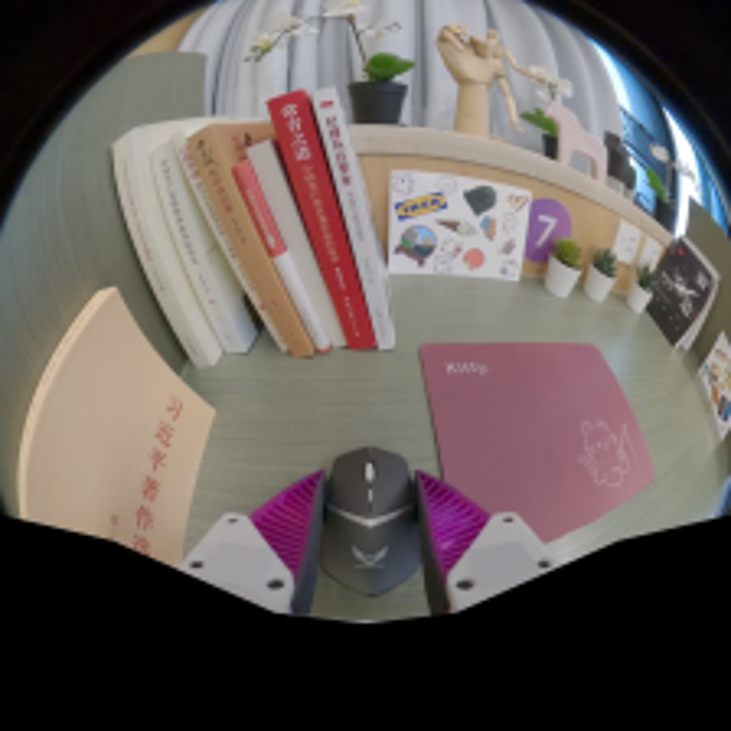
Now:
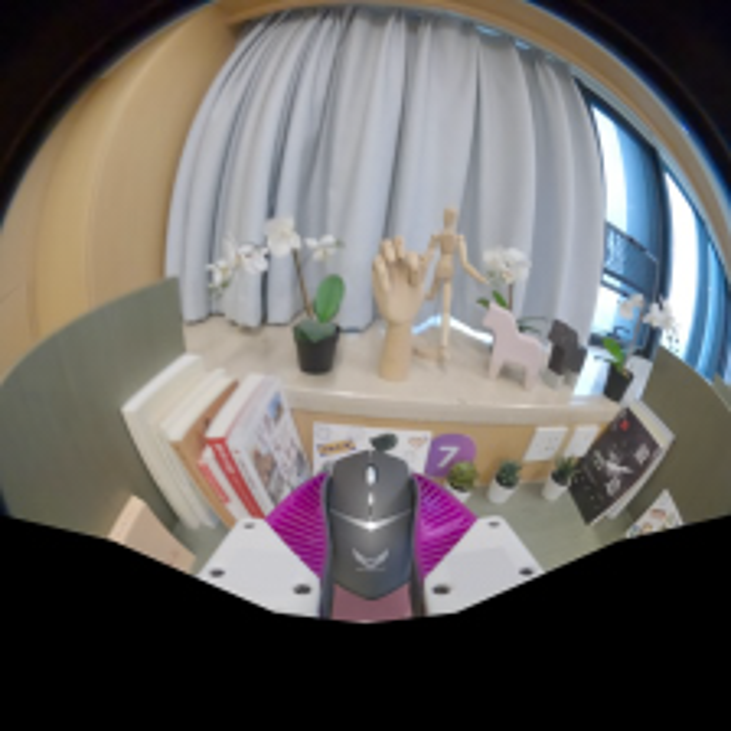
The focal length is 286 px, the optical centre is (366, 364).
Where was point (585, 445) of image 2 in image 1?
[654, 261]
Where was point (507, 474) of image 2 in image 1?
[605, 263]
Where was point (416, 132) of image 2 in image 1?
out of view
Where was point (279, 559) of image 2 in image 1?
on the gripper
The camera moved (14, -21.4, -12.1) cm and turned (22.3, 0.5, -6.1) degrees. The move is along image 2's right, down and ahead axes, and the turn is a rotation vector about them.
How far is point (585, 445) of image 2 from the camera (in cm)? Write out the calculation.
Same point in image 1: (654, 261)
Lens distortion: too large to triangulate
Depth ~ 51.2 cm
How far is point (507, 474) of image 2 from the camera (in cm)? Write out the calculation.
Same point in image 1: (605, 263)
Lens distortion: too large to triangulate
Depth ~ 49.5 cm
